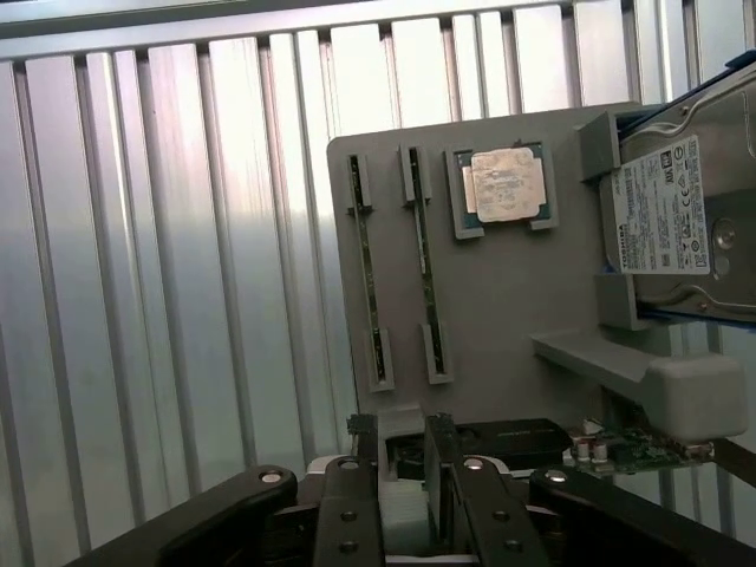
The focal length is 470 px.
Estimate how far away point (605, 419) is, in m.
0.30
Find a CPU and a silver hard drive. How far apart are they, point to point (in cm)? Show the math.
CPU: at (507, 188), depth ≈ 28.4 cm
Silver hard drive: at (679, 219), depth ≈ 21.8 cm
Difference in the image plane ≈ 7.0 cm
Depth difference = 28.4 − 21.8 = 6.6 cm
Straight-line distance = √(difference in the image plane² + depth difference²) = √(7.0² + 6.6²) = 9.6 cm
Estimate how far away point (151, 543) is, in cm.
7.6
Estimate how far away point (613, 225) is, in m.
0.28
